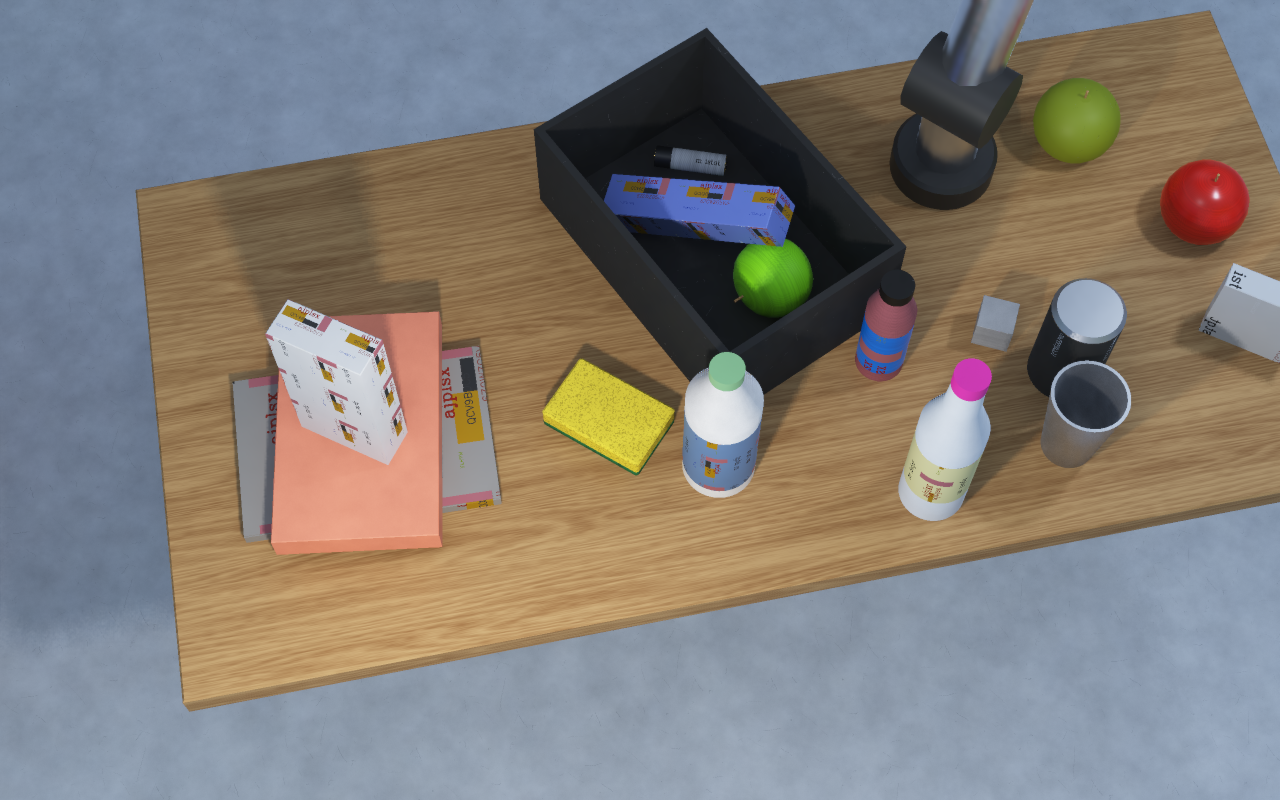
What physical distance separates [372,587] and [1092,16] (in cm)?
170.2

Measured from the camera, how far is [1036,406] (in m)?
1.68

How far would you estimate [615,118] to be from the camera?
5.699ft

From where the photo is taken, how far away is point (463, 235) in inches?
69.49

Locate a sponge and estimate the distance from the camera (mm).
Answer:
(608, 416), 1650 mm

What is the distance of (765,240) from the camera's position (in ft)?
5.45

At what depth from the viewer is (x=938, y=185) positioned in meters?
1.75

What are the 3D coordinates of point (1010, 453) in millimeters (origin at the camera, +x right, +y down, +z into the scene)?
(340, 49, 1661)

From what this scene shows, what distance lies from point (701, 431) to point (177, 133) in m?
1.46

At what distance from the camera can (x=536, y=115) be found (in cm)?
272.3

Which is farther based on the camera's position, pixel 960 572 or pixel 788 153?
pixel 960 572

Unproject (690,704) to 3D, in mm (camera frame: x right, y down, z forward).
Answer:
(65, 391, 2319)

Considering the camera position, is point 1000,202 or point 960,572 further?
point 960,572

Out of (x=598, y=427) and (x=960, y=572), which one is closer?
(x=598, y=427)

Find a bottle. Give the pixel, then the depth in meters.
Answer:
(887, 327), 1.603 meters

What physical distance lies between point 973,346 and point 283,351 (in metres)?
0.65

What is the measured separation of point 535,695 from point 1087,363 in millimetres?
994

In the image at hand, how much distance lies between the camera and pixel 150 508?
244.0 centimetres

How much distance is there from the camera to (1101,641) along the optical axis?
2355mm
